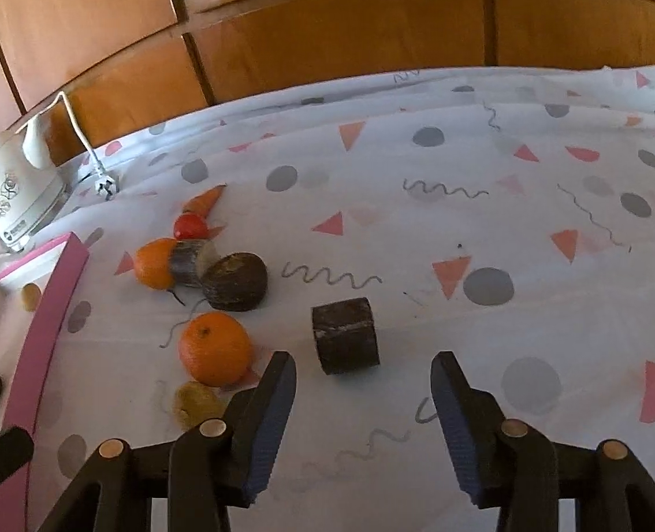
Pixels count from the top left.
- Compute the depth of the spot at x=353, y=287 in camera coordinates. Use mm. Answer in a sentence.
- The distance between the lens and the spot at x=353, y=287 is 213 millimeters.
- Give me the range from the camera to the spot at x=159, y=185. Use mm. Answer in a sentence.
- The camera sees the spot at x=159, y=185 at a depth of 344 millimeters.
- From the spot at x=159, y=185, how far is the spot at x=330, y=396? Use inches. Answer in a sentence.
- The segment joining the spot at x=159, y=185 and the spot at x=330, y=396 has a length of 11.6 inches.
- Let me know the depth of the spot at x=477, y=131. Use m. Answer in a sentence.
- The spot at x=477, y=131 appears at a camera distance of 0.294 meters.
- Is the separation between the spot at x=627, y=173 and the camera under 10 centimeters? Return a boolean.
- false
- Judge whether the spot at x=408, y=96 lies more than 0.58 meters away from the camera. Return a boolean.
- false
